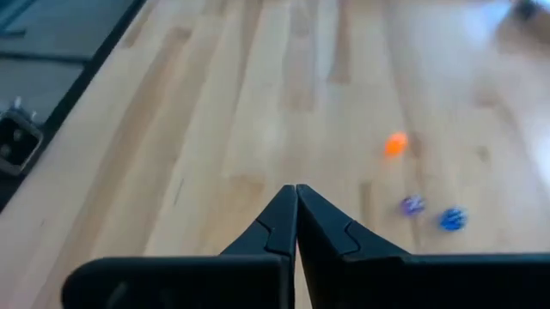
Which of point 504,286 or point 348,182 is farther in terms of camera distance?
point 348,182

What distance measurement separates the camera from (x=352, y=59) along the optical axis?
0.362 meters

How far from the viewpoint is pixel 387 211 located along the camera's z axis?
24.8 cm

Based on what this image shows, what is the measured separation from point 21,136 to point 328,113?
0.302m

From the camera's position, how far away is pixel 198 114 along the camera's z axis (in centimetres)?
31.1

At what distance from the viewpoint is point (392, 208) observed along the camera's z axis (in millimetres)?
249

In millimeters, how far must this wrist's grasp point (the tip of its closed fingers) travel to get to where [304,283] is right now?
135

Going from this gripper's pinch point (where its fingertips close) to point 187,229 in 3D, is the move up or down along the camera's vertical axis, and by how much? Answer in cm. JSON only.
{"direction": "down", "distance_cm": 4.7}

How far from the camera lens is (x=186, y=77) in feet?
1.130

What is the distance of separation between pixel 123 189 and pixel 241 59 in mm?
211

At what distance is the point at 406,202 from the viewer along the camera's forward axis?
25.0cm

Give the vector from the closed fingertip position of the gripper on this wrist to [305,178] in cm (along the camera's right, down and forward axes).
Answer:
(2.0, 0.6, 15.7)

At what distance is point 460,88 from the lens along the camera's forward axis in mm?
332

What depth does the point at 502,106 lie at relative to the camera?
1.036ft

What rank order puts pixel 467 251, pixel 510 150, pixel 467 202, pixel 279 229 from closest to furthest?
1. pixel 279 229
2. pixel 467 251
3. pixel 467 202
4. pixel 510 150

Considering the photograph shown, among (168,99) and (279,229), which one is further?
(168,99)

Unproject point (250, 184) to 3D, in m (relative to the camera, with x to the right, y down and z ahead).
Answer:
(-0.022, 0.029, 0.263)

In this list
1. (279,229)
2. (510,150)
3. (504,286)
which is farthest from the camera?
(510,150)

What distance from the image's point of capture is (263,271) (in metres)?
0.035

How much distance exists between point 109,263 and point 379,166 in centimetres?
26.8

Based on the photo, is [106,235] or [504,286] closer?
[504,286]

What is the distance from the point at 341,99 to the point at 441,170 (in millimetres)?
127

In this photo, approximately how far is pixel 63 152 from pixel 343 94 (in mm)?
308

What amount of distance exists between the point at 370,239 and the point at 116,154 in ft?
0.933

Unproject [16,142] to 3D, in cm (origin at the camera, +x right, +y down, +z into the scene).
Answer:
(-23.6, -1.0, 25.4)

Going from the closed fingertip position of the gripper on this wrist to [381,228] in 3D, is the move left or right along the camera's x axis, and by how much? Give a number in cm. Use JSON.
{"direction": "right", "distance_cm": 8.1}

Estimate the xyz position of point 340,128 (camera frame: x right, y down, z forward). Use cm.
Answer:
(7.2, -2.7, 30.0)
